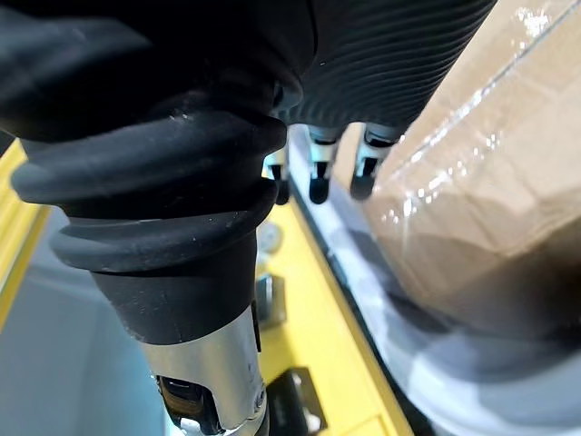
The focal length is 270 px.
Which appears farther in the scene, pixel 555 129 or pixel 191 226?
pixel 555 129

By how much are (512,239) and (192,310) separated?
0.134m

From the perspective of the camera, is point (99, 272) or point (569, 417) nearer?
point (99, 272)

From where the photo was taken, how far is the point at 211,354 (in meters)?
0.082

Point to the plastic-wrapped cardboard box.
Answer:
[490,163]

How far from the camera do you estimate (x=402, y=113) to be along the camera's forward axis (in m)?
0.099

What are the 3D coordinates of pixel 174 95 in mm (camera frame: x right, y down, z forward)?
(-19, -23, 47)

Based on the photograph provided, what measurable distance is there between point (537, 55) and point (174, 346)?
0.195 meters

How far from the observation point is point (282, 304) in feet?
1.979

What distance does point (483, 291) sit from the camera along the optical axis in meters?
0.135

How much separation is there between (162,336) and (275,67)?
0.072 meters

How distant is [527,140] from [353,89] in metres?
0.094

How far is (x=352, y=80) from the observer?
82 millimetres

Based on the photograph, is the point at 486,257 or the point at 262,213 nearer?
the point at 262,213

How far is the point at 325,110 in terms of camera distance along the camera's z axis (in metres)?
0.094

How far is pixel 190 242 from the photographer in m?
0.057

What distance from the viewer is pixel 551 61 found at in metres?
0.122

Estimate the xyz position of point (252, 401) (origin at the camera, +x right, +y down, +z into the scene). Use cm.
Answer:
(-1.1, 6.4, 10.3)
